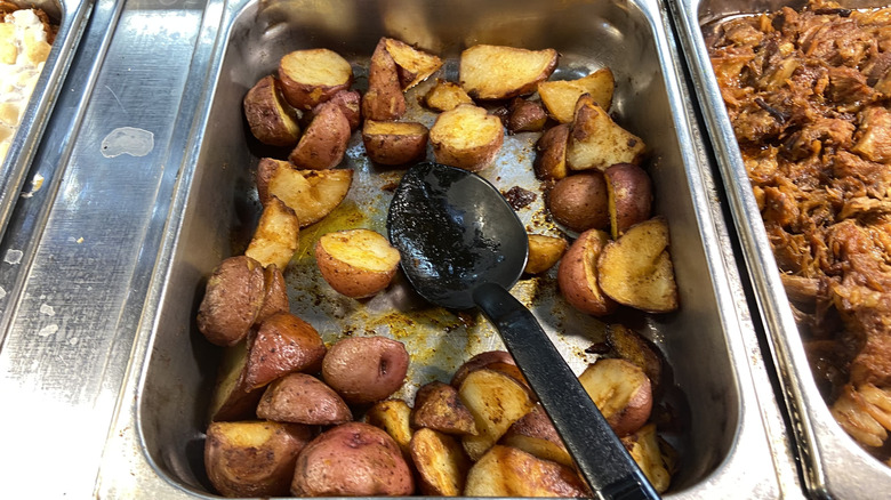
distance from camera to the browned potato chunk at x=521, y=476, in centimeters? 28.6 centimeters, roughly.
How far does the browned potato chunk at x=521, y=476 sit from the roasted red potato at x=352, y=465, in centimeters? 7.4 centimeters
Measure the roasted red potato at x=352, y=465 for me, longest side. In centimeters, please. Best guess, 4.9 centimeters.
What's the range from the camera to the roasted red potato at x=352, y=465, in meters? Maybe 0.285 meters.
